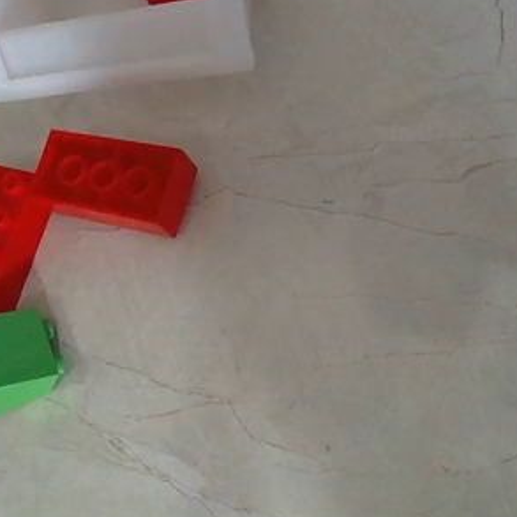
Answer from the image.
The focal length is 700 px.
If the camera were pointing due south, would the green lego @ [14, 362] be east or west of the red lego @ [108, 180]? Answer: east
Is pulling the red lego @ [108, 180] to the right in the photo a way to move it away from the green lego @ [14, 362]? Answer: yes
